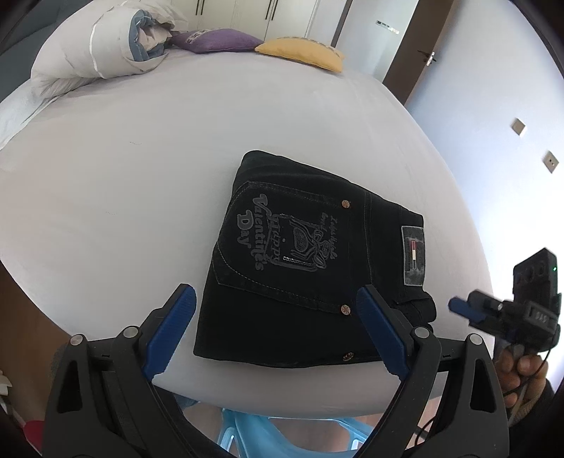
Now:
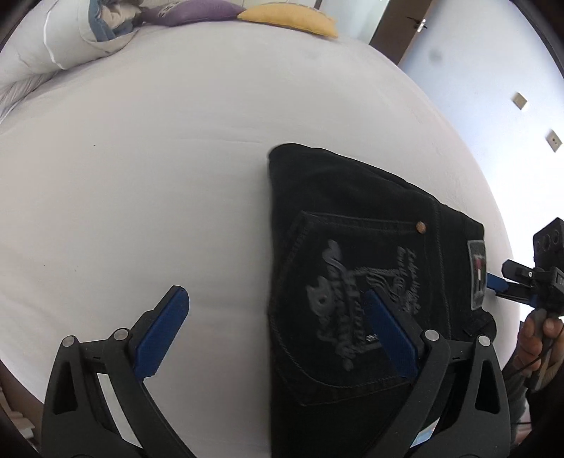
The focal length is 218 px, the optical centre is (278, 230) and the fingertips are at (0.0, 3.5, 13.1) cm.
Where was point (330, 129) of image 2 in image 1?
[303, 148]
